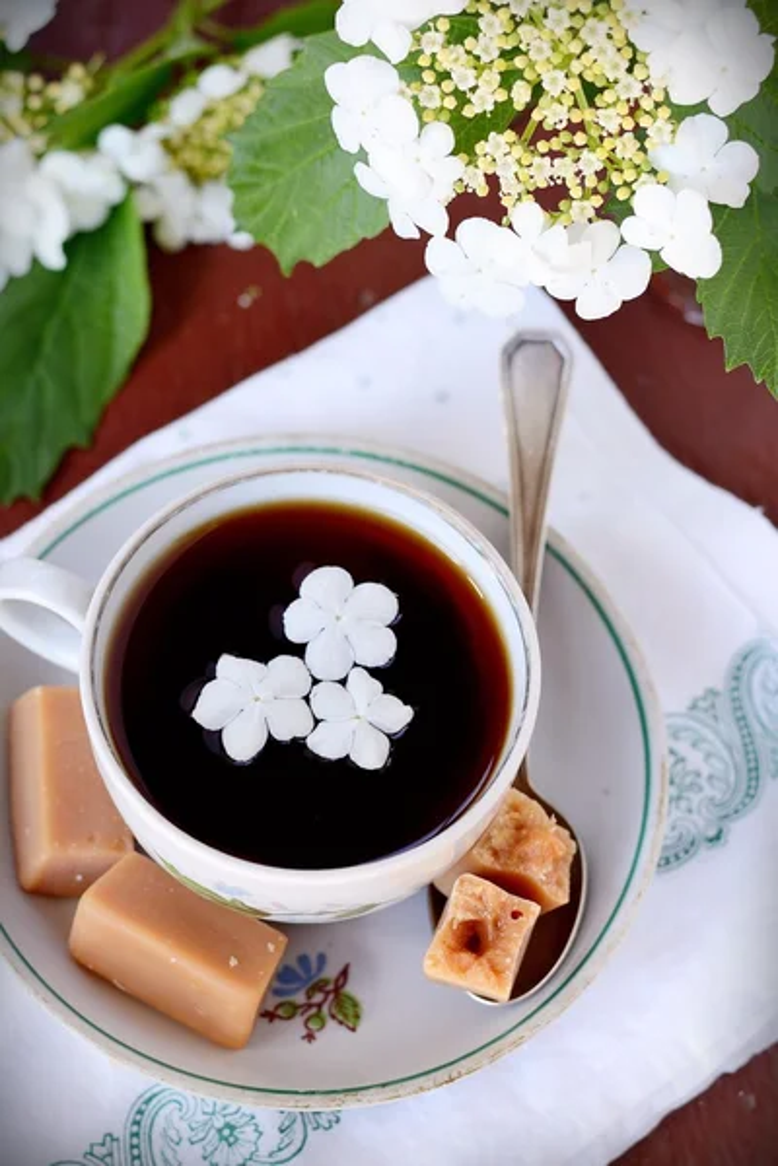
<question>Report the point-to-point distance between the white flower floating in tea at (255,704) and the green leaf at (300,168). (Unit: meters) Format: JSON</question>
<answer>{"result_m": 0.106}</answer>
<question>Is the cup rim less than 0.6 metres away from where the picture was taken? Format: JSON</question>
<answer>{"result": true}</answer>
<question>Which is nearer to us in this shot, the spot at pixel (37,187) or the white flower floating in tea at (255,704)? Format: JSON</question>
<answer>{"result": "white flower floating in tea at (255,704)"}</answer>
